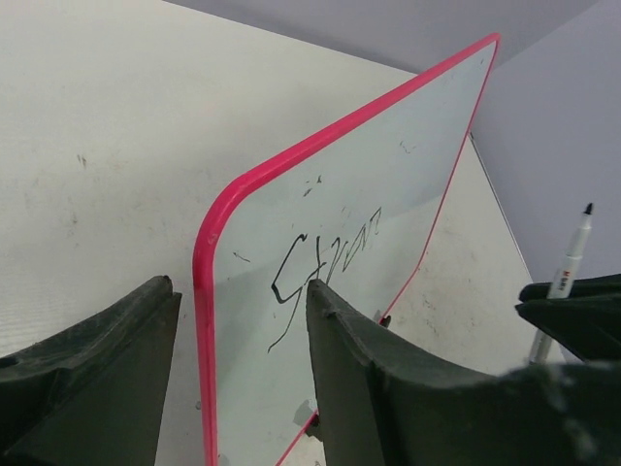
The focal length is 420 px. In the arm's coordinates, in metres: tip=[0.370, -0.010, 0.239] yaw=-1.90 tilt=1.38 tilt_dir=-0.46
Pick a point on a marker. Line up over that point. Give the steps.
Marker: pixel (565, 276)
Going straight down, the gripper lands at: (226, 292)
Error right in the image: about 0.236 m
Error up in the image: about 0.048 m
Image right, in the arm's axes = (cos(yaw), sin(yaw)) = (cos(-1.90), sin(-1.90)) = (-0.323, -0.946)
Image up, in the arm's axes = (-sin(yaw), cos(yaw)) = (0.946, -0.323)
Move = error right * image right + error up * image up = 0.236 * (-0.323, -0.946) + 0.048 * (0.946, -0.323) = (-0.031, -0.239) m
Target = tip + move = (0.370, -0.010) + (-0.031, -0.239) = (0.339, -0.249) m
Length of the move = sqrt((-0.031)^2 + (-0.239)^2) = 0.241 m
Already lined up (within 0.02 m)? 0.241 >= 0.02, so no
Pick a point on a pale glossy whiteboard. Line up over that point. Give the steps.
Pale glossy whiteboard: pixel (325, 216)
Going straight down, the gripper lands at: (226, 292)
Error right in the image: about 0.058 m
Error up in the image: about 0.053 m
Image right, in the arm's axes = (cos(yaw), sin(yaw)) = (cos(-1.90), sin(-1.90)) = (-0.323, -0.946)
Image up, in the arm's axes = (-sin(yaw), cos(yaw)) = (0.946, -0.323)
Move = error right * image right + error up * image up = 0.058 * (-0.323, -0.946) + 0.053 * (0.946, -0.323) = (0.031, -0.072) m
Target = tip + move = (0.370, -0.010) + (0.031, -0.072) = (0.401, -0.082) m
Length of the move = sqrt(0.031^2 + (-0.072)^2) = 0.078 m
Already lined up (within 0.02 m)? 0.078 >= 0.02, so no
